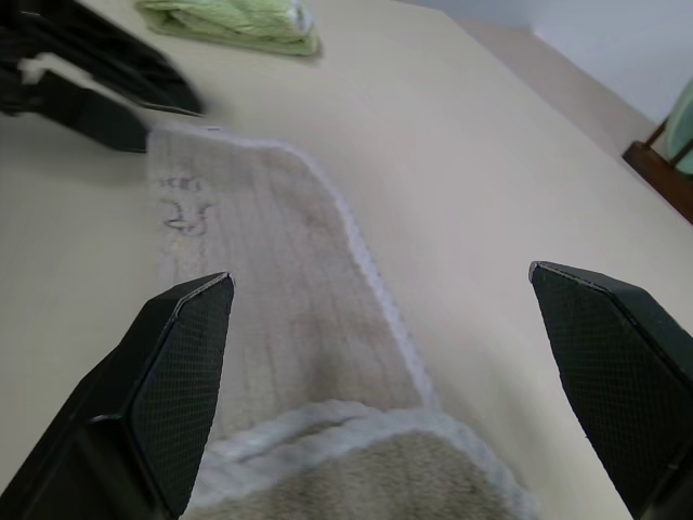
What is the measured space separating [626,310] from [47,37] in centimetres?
24.2

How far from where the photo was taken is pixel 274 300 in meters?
0.20

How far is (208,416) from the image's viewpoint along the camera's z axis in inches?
3.30

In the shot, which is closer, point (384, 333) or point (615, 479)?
point (615, 479)

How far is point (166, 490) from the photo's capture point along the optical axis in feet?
0.21

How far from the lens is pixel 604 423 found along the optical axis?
0.07 meters

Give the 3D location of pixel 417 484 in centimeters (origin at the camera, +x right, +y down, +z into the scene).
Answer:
(2.7, 7.8, 14.7)

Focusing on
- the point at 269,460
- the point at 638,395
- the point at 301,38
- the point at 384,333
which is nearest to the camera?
the point at 638,395

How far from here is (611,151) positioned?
0.48m

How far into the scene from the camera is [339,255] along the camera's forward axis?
228mm

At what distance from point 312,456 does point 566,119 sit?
20.62 inches

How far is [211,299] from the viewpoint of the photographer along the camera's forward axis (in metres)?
0.09

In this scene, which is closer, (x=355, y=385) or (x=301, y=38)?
(x=355, y=385)

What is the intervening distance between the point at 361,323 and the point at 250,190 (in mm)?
105

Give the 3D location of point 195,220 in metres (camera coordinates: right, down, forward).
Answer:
(-0.076, -0.020, 0.223)

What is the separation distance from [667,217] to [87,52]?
48.1 centimetres

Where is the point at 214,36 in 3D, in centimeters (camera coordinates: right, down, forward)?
(-11.0, -19.5, 37.2)

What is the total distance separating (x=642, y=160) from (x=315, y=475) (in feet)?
1.61

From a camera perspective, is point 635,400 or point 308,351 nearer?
point 635,400

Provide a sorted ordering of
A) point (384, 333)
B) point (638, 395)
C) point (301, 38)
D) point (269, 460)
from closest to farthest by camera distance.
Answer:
point (638, 395) → point (269, 460) → point (384, 333) → point (301, 38)

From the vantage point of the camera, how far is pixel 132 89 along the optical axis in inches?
8.53

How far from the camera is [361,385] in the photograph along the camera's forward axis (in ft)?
0.57

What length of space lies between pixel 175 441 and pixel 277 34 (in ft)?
1.27
